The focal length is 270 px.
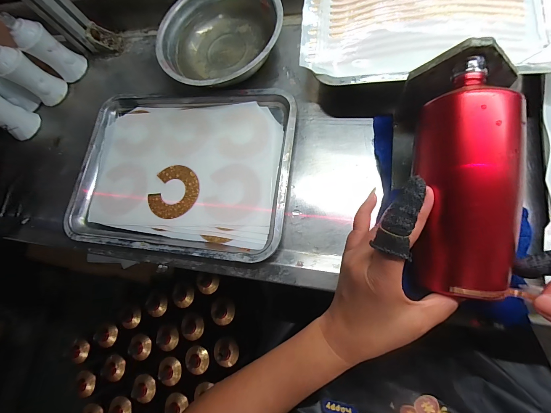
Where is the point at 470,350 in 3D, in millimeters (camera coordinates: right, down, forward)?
(258, 190, 353)

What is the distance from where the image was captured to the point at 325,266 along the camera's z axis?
0.332 m

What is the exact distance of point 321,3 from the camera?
0.377 metres

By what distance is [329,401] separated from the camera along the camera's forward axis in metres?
0.270

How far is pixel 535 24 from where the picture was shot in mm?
309

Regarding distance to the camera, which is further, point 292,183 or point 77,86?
point 77,86

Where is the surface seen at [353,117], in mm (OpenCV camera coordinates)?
(113, -128, 384)

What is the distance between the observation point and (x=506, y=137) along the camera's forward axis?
217 mm

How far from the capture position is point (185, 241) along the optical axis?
371 millimetres

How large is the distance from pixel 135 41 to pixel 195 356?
31.20 inches

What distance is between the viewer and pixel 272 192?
1.203 feet

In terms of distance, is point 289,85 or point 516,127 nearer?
point 516,127

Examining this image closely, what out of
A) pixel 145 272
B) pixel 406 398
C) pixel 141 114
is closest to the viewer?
pixel 406 398

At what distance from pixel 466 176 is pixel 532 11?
0.854 feet

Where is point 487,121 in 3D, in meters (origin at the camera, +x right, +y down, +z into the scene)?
(0.176, -0.070, 0.221)

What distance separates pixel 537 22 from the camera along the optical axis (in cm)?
31.0

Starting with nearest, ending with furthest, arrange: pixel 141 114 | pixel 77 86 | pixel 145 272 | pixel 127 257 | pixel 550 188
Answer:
pixel 550 188, pixel 127 257, pixel 141 114, pixel 77 86, pixel 145 272

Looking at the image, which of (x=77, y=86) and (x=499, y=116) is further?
(x=77, y=86)

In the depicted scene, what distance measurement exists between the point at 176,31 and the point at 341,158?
35.0cm

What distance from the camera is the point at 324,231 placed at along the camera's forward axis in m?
0.350

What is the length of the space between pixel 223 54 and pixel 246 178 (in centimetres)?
23.3

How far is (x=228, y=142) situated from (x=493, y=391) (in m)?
0.460

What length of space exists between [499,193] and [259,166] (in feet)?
0.883
